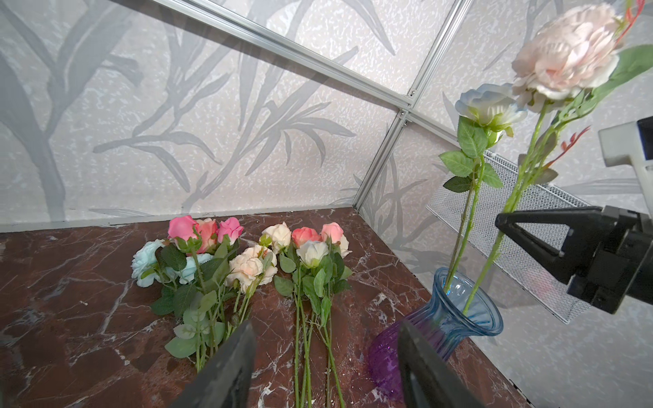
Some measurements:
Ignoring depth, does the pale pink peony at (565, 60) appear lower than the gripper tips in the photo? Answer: No.
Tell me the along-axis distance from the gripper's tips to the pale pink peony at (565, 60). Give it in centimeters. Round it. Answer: 16 cm in the pointing direction.
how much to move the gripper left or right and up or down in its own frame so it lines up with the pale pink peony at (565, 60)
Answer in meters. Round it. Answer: Shift 0.21 m right and 0.10 m up.
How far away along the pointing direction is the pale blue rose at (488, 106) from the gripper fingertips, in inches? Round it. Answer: Around 11 in to go.
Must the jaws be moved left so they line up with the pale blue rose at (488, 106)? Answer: no
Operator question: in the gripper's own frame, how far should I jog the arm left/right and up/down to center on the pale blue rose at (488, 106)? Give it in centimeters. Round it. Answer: It's 23 cm right and 6 cm up.
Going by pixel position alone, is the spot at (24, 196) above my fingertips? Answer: Yes.
